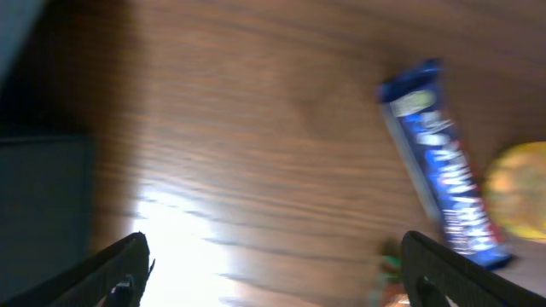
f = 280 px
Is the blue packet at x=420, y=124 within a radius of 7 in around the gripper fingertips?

yep

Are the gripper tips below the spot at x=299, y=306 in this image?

nope

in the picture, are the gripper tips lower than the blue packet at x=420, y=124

yep

